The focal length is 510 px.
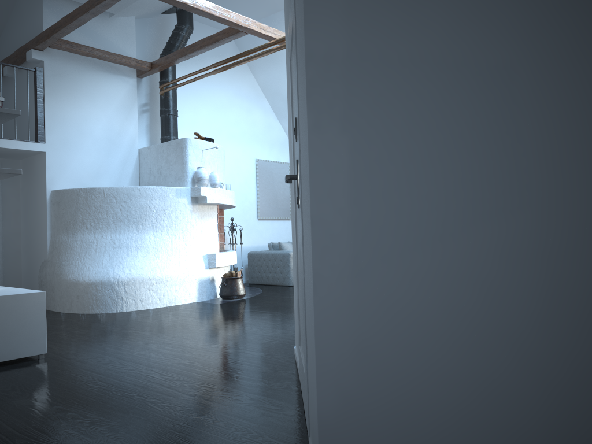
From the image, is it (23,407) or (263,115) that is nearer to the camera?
(23,407)

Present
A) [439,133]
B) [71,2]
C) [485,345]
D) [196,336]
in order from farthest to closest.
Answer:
1. [71,2]
2. [196,336]
3. [439,133]
4. [485,345]

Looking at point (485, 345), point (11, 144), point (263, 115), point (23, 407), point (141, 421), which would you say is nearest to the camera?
point (485, 345)

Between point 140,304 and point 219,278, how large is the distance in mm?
1456

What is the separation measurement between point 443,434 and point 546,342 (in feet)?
1.19

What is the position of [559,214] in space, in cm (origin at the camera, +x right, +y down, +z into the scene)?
(57, -2, 111)

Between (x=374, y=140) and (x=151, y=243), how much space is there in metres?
5.76

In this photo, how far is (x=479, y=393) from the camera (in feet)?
4.04

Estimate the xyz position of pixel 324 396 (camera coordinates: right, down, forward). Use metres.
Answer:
(0.08, 0.53, 1.55)

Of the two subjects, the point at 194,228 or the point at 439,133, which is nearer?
the point at 439,133

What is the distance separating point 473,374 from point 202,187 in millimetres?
6192

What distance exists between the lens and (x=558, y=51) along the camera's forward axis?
3.66ft

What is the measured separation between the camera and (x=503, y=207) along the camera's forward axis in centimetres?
119

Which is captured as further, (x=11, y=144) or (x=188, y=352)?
(x=11, y=144)

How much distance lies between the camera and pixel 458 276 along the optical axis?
4.15ft

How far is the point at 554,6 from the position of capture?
3.67ft

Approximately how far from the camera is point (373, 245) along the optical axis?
1430 mm

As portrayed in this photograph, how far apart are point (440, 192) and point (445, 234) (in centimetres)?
11

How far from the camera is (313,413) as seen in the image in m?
1.82

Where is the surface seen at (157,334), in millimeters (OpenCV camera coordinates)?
(-1274, 1035, 4719)

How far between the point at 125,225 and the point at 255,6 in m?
4.44

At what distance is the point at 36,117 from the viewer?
6887 mm

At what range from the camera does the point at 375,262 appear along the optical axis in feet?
4.68
